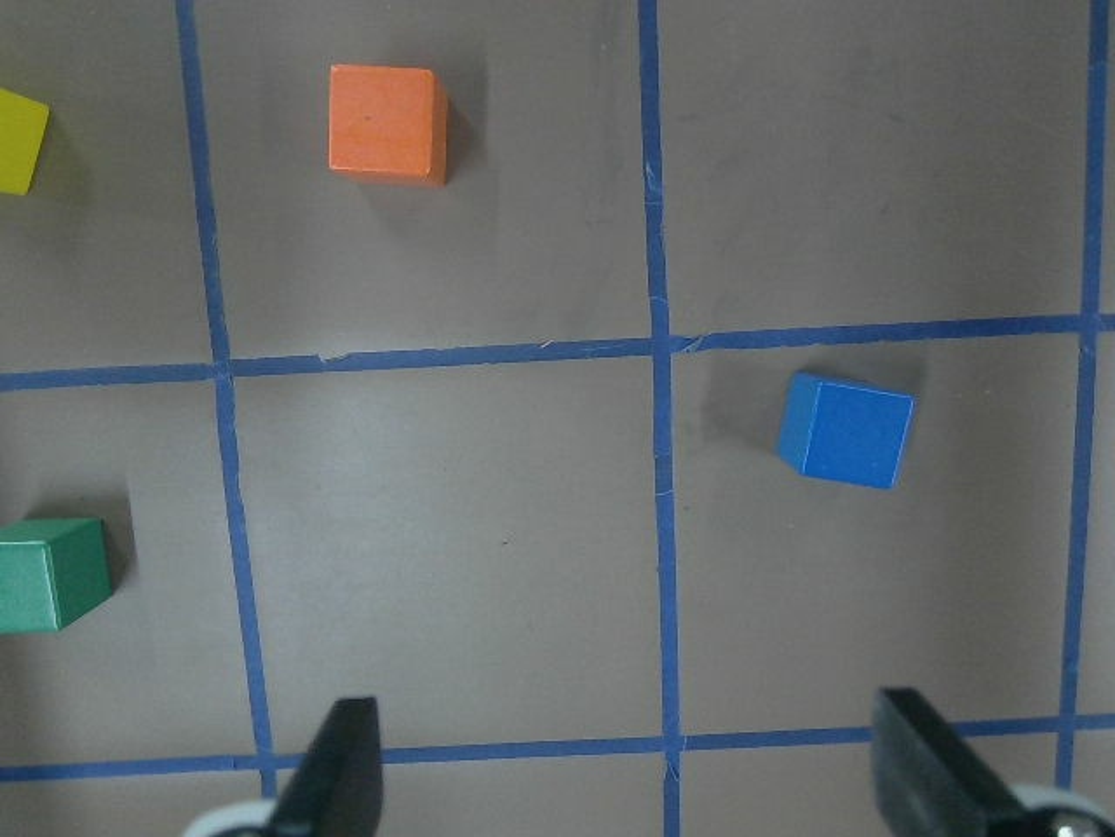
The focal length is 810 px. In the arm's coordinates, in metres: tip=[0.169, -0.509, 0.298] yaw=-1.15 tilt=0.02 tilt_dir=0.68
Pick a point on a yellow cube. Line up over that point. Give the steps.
Yellow cube: pixel (21, 114)
Spot straight below the gripper: (587, 474)
Gap right in the image ≈ -0.281 m
Gap up in the image ≈ 0.196 m
Image right, in the arm's axes = (cos(yaw), sin(yaw)) = (cos(-1.15), sin(-1.15)) = (0.408, -0.913)
Image up, in the arm's axes = (-sin(yaw), cos(yaw)) = (0.913, 0.408)
Move = gap right × image right + gap up × image up = -0.281 × (0.408, -0.913) + 0.196 × (0.913, 0.408) = (0.064, 0.337) m
Goal = tip + move = (0.169, -0.509) + (0.064, 0.337) = (0.233, -0.172) m
Length of the move = √(0.064² + 0.337²) = 0.343 m
Lined up before the move (within 0.02 m)? 0.343 ≥ 0.02, so no
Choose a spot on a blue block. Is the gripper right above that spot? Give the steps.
Blue block: pixel (845, 428)
Spot straight below the gripper: (587, 474)
Gap right in the image ≈ 0.127 m
Gap up in the image ≈ 0.029 m
Image right, in the arm's axes = (cos(yaw), sin(yaw)) = (cos(-1.15), sin(-1.15)) = (0.408, -0.913)
Image up, in the arm's axes = (-sin(yaw), cos(yaw)) = (0.913, 0.408)
Move = gap right × image right + gap up × image up = 0.127 × (0.408, -0.913) + 0.029 × (0.913, 0.408) = (0.078, -0.104) m
Goal = tip + move = (0.169, -0.509) + (0.078, -0.104) = (0.247, -0.613) m
Length of the move = √(0.078² + (-0.104)²) = 0.130 m
Lined up (within 0.02 m)? 0.130 ≥ 0.02, so no
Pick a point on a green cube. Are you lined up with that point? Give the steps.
Green cube: pixel (53, 558)
Spot straight below the gripper: (587, 474)
Gap right in the image ≈ -0.278 m
Gap up in the image ≈ -0.030 m
Image right, in the arm's axes = (cos(yaw), sin(yaw)) = (cos(-1.15), sin(-1.15)) = (0.408, -0.913)
Image up, in the arm's axes = (-sin(yaw), cos(yaw)) = (0.913, 0.408)
Move = gap right × image right + gap up × image up = -0.278 × (0.408, -0.913) + (-0.030) × (0.913, 0.408) = (-0.141, 0.242) m
Goal = tip + move = (0.169, -0.509) + (-0.141, 0.242) = (0.028, -0.267) m
Length of the move = √((-0.141)² + 0.242²) = 0.280 m
Lined up (within 0.02 m)? 0.280 ≥ 0.02, so no
